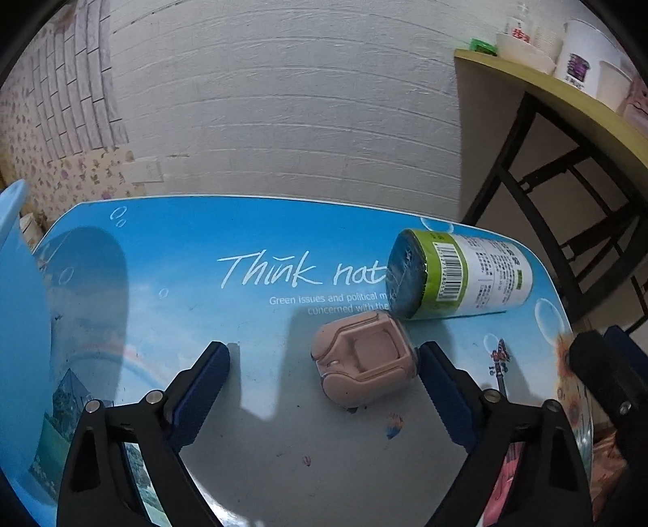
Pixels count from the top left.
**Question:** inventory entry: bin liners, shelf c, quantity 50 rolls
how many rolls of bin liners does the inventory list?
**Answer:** it lists 50 rolls.

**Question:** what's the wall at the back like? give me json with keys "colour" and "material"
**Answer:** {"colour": "white", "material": "painted brick"}

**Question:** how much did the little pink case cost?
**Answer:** i can't tell what it cost from the photo.

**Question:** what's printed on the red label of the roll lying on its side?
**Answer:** the roll's label isn't red, it's green and white with a barcode.

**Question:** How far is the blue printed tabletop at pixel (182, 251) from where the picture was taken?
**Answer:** Approximately 156 millimeters.

